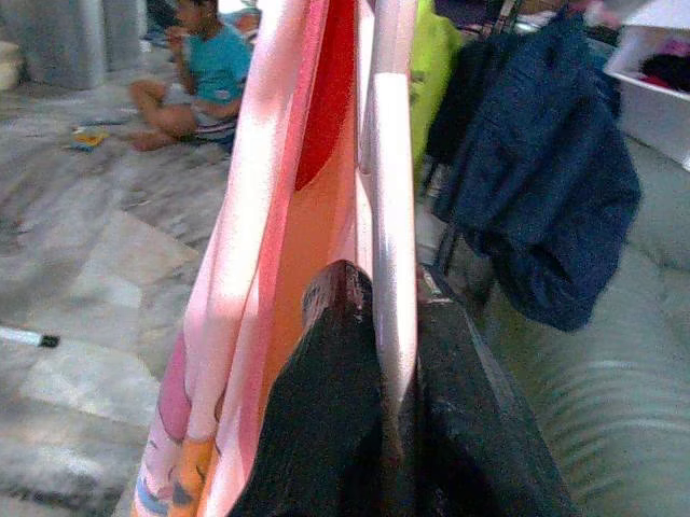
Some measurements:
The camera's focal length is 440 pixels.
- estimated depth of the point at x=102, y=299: 39.0 inches
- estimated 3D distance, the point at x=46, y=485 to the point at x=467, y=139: 32.3 inches
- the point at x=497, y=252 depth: 20.0 inches
